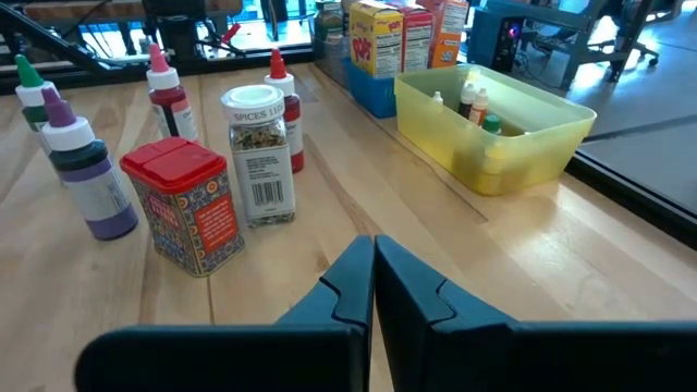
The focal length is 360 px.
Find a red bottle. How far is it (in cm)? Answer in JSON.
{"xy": [286, 81], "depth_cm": 31.8}
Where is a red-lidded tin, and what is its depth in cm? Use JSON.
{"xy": [175, 170], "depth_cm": 22.2}
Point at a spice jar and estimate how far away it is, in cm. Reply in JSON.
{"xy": [253, 102], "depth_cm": 24.3}
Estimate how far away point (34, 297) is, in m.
0.242
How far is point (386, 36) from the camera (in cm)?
42.2
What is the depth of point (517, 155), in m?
0.311
